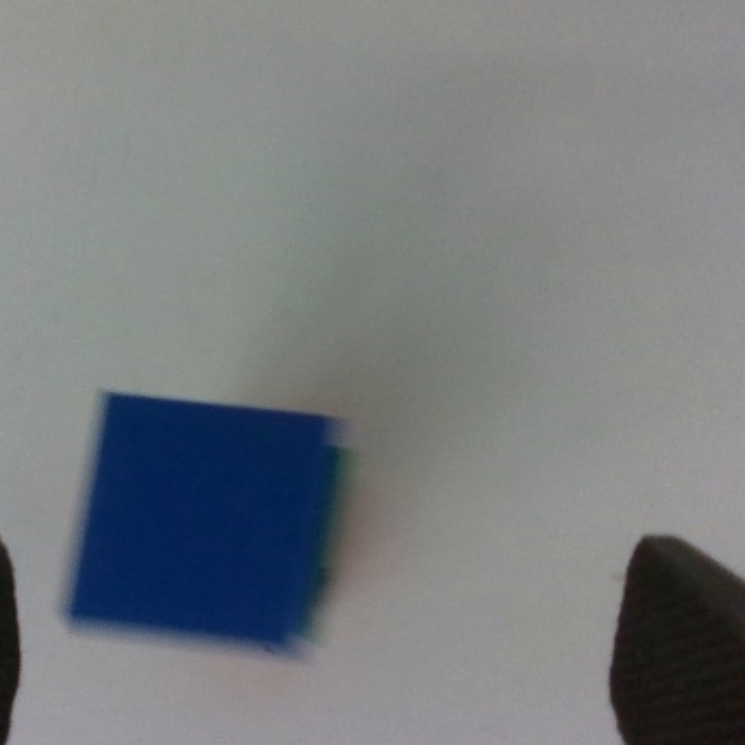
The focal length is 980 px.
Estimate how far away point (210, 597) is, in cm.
21.6
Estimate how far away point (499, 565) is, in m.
0.345
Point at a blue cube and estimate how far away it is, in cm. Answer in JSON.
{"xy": [205, 515], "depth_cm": 22.0}
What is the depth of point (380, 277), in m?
0.373
